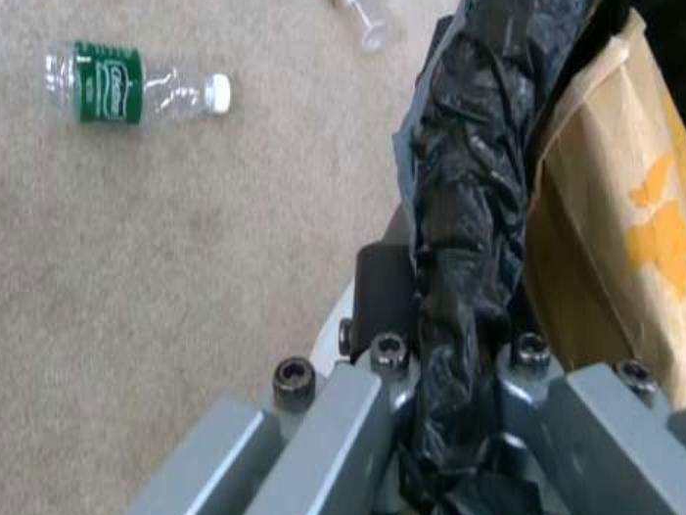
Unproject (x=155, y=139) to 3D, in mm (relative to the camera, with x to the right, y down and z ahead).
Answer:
(-197, -94, 519)

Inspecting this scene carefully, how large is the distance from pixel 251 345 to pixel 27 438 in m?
0.18

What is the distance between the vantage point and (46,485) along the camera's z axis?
15.08 inches

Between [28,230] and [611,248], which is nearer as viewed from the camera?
[611,248]

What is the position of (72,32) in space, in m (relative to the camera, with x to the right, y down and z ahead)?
(-0.288, -0.181, 0.528)

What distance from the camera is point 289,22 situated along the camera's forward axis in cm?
65.4

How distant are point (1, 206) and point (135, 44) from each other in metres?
0.20

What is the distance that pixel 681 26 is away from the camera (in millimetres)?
154

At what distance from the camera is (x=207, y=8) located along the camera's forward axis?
2.006 ft

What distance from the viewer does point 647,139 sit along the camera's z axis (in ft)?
0.37

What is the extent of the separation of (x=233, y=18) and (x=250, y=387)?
364 mm

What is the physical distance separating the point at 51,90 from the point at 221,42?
19.0cm

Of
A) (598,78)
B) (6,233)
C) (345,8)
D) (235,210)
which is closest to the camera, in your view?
(598,78)

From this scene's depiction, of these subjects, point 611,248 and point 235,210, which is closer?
point 611,248

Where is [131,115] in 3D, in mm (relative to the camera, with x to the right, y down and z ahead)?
(-205, -105, 481)

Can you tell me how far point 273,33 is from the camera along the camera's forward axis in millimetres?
637

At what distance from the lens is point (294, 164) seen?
0.57 meters

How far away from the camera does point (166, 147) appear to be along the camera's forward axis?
52.0 cm

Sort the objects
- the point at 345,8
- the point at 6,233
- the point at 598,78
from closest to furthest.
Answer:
the point at 598,78, the point at 6,233, the point at 345,8

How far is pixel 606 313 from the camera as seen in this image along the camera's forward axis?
4.80 inches

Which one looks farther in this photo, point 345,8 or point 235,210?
point 345,8

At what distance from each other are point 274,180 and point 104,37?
21.8 cm

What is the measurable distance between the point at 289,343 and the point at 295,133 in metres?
0.20
